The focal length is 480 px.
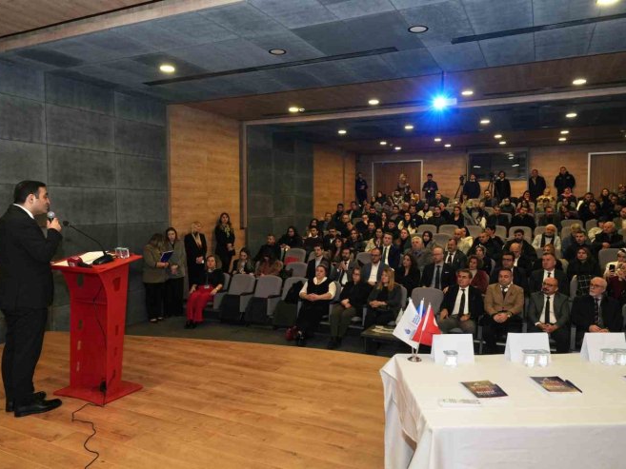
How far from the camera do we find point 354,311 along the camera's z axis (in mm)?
5947

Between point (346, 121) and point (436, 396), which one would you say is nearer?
point (436, 396)

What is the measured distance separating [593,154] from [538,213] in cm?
618

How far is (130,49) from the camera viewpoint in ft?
17.2

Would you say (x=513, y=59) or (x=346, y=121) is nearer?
(x=513, y=59)

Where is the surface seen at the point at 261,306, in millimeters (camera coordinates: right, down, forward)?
(-706, 996, 6657)

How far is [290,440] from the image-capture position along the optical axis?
3191mm

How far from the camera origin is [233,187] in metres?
9.91

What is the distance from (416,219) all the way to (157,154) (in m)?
5.41

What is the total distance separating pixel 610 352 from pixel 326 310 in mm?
3849

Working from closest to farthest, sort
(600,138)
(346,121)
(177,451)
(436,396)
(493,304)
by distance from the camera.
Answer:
(436,396)
(177,451)
(493,304)
(346,121)
(600,138)

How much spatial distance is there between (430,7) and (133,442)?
404 centimetres

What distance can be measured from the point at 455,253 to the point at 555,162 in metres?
10.6

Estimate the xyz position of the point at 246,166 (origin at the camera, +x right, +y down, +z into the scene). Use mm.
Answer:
(-1393, -1416, 10133)

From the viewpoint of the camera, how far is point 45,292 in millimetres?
3488

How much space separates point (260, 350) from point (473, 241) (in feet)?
14.3

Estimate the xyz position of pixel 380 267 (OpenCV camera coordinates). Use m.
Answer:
(0.94, 0.46, 6.71)

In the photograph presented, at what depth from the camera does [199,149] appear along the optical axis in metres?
8.85

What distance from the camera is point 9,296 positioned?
3379 millimetres

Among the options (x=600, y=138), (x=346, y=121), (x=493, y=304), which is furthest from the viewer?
(x=600, y=138)

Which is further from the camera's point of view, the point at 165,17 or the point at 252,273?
the point at 252,273

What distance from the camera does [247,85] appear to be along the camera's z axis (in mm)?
6857

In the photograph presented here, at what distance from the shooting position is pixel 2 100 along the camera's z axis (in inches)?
221
